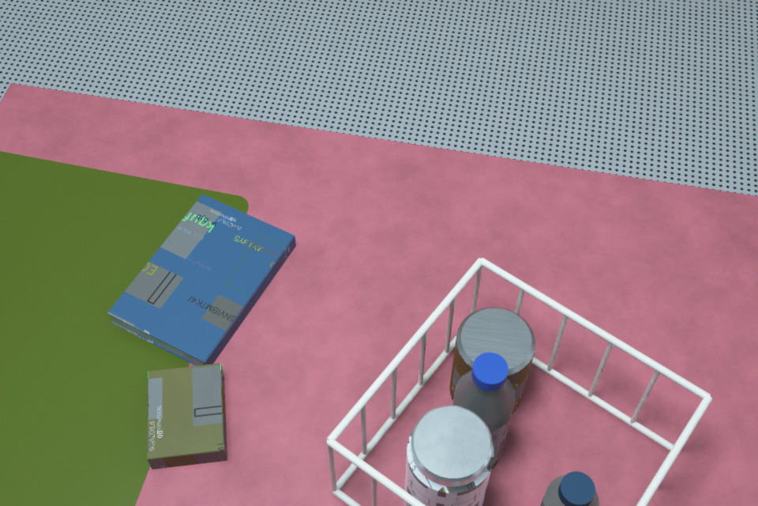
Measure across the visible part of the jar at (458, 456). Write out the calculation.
Actual size ≈ 7.2 cm
Edge pixels: (406, 453), (493, 459)
Apparent size = √((493 - 406)² + (459 - 453)²) = 87 px
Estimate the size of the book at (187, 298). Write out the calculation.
Actual size ≈ 18.0 cm
Edge pixels: (155, 345), (247, 214)
Apparent size = √((247 - 155)² + (345 - 214)²) = 160 px
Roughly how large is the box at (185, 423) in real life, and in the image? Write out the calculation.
Actual size ≈ 9.9 cm
Edge pixels: (183, 367), (187, 465)
Apparent size = √((187 - 183)² + (465 - 367)²) = 98 px
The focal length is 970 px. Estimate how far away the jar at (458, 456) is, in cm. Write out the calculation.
Distance from the camera = focal length · actual size / apparent size = 970 · 7.2 / 87 = 80.3 cm
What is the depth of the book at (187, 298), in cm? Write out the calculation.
Distance from the camera = focal length · actual size / apparent size = 970 · 18.0 / 160 = 109.1 cm
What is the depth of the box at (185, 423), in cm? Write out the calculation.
Distance from the camera = focal length · actual size / apparent size = 970 · 9.9 / 98 = 98.0 cm
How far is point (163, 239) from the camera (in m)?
1.102
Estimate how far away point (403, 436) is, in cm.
96.8
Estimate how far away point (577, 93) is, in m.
2.341
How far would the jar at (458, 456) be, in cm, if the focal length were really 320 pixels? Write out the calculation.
Distance from the camera = focal length · actual size / apparent size = 320 · 7.2 / 87 = 26.5 cm
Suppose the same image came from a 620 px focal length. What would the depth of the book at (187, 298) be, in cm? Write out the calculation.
Distance from the camera = focal length · actual size / apparent size = 620 · 18.0 / 160 = 69.8 cm
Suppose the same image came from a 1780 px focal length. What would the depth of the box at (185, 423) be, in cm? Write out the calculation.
Distance from the camera = focal length · actual size / apparent size = 1780 · 9.9 / 98 = 179.8 cm
